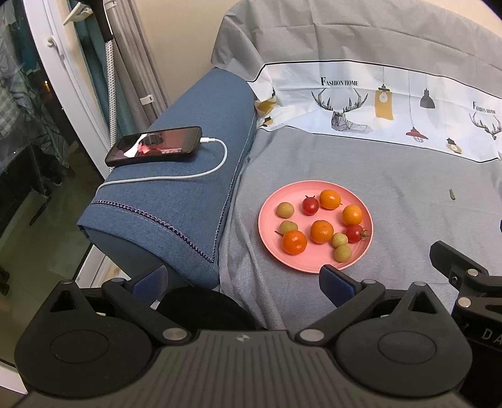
If you had to point to where the printed backrest cloth at pixel (x=410, y=72) is, would you point left or right of centre?
A. right
B. left
Answer:
A. right
From the camera's view, which side of the phone should you push, right or left, to slide it toward the tomato at pixel (x=293, y=243)?
A. right
B. left
Answer:
B. left
Sweeping sideways from the photo's centre, which direction gets you to the printed backrest cloth at pixel (x=410, y=72) before you hit the edge, right or left?
A. left
B. right
Answer:
B. right
With x increasing toward the image's left edge, which of the tomato at pixel (x=293, y=243) or the phone has the smaller x?
A. the phone
B. the tomato
Answer:
B. the tomato
